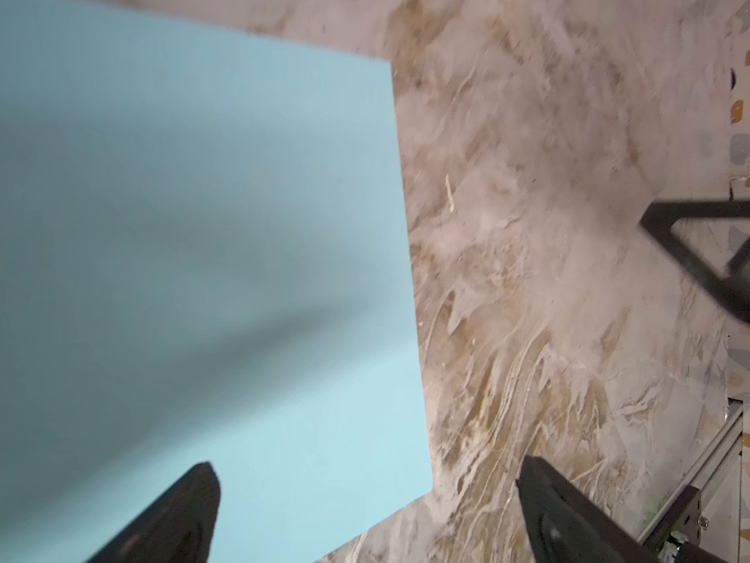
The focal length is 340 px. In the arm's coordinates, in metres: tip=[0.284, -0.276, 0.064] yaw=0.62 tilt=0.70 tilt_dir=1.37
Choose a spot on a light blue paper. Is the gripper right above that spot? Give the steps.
Light blue paper: pixel (154, 280)
Spot straight below the gripper: (300, 423)
Gap right in the image ≈ -0.049 m
Gap up in the image ≈ 0.053 m
Image right, in the arm's axes = (cos(yaw), sin(yaw)) = (cos(0.62), sin(0.62)) = (0.814, 0.581)
Image up, in the arm's axes = (-sin(yaw), cos(yaw)) = (-0.581, 0.814)
Move = gap right × image right + gap up × image up = -0.049 × (0.814, 0.581) + 0.053 × (-0.581, 0.814) = (-0.071, 0.015) m
Target = tip + move = (0.284, -0.276) + (-0.071, 0.015) = (0.213, -0.261) m
Length of the move = √((-0.071)² + 0.015²) = 0.073 m
Lined up (within 0.02 m)? 0.073 ≥ 0.02, so no
